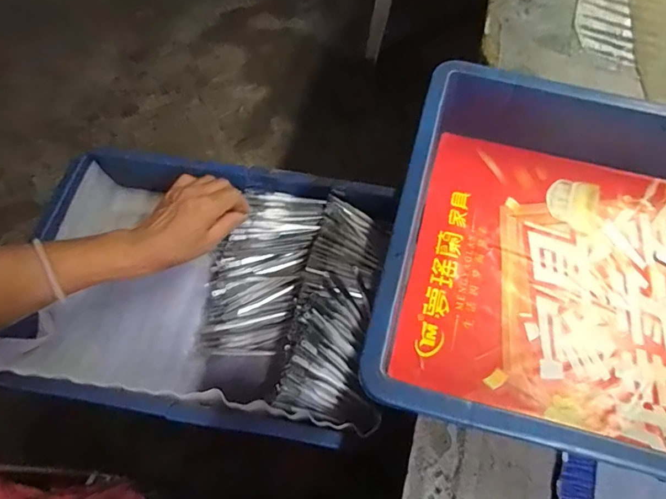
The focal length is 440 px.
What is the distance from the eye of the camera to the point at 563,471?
0.997 ft

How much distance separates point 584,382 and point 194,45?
5.167 ft

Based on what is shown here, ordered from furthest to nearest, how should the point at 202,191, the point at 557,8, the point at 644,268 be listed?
the point at 557,8 → the point at 202,191 → the point at 644,268

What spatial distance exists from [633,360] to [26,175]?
1.51m

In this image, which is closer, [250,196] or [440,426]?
[440,426]

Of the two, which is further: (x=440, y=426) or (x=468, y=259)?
(x=468, y=259)

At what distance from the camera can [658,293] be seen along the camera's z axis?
357 millimetres

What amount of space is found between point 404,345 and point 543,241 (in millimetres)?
158

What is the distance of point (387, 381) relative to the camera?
0.26 metres

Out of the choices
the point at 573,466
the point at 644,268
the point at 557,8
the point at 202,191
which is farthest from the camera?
the point at 557,8

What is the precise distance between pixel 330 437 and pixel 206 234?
0.24 m

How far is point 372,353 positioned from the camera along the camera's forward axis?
270 millimetres

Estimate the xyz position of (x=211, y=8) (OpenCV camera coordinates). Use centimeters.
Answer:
(-44.0, -88.0, 164.6)

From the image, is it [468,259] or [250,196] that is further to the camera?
[250,196]

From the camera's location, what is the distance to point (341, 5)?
1.54 meters

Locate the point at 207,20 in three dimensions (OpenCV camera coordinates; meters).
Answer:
(-0.428, -0.784, 1.545)

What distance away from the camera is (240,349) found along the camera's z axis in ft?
1.69

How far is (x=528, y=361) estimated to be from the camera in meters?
0.34

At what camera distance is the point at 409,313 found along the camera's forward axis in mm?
353

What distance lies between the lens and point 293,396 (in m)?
0.45

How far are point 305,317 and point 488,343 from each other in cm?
20.5

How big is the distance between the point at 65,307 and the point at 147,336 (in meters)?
0.12

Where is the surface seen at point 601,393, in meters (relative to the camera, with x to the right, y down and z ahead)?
(0.203, 0.109, 0.323)
